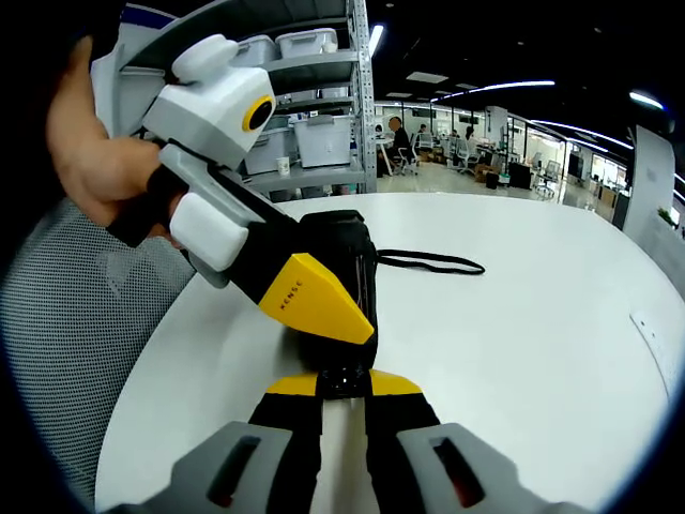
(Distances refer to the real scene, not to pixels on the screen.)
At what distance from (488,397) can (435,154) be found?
6.19 meters

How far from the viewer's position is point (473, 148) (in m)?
4.13

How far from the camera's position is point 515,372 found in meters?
0.11

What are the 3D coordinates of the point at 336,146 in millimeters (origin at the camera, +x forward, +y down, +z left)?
(1004, -584, 52)

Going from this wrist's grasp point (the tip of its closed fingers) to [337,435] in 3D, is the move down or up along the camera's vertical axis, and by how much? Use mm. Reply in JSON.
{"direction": "down", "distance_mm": 33}

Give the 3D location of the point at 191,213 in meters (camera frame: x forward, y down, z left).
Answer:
(0.066, -0.018, 0.056)

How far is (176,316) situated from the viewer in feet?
0.60

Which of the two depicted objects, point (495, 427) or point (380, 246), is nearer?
point (495, 427)

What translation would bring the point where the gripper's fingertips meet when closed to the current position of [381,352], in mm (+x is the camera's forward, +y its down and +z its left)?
(23, 0, -20)

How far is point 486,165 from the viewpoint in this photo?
3.90 meters

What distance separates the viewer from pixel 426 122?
197.41 inches

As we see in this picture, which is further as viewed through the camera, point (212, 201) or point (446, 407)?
point (446, 407)

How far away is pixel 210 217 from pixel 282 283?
3.5 centimetres

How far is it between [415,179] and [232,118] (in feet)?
14.11

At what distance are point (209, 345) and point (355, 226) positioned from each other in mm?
153

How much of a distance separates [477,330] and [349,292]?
4.59 inches

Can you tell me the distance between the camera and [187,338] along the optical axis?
0.523 ft

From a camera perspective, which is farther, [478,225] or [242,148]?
[478,225]

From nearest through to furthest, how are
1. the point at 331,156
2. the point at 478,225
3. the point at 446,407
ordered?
the point at 446,407
the point at 478,225
the point at 331,156

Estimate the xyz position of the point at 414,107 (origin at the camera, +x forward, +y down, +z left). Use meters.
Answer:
(4.897, -4.300, -1.848)

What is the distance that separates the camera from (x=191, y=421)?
0.316 ft

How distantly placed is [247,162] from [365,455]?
1.33 metres

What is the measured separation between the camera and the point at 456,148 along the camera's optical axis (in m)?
4.44

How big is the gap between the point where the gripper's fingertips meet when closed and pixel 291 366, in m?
0.05

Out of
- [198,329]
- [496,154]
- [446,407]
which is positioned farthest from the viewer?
[496,154]

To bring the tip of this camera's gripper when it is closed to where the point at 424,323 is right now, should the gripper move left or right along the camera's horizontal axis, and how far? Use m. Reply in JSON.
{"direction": "right", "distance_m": 0.057}

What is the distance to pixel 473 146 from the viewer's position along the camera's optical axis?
4.13m
